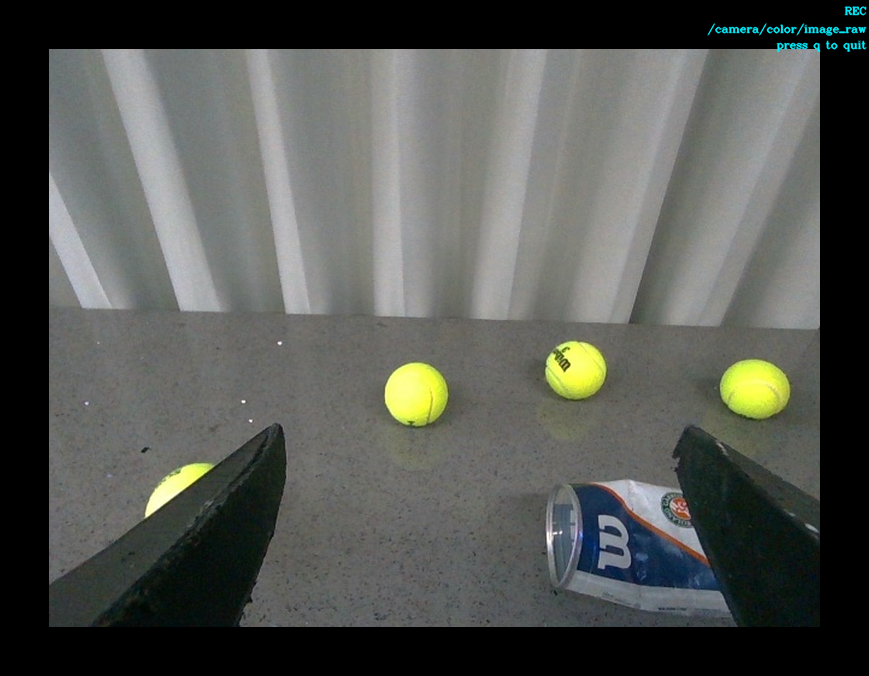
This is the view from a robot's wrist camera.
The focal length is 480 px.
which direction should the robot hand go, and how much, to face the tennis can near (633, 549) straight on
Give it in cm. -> Right 13.0 centimetres and down 21.8 centimetres.
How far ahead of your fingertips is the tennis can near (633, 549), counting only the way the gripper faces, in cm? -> About 13.8 centimetres.
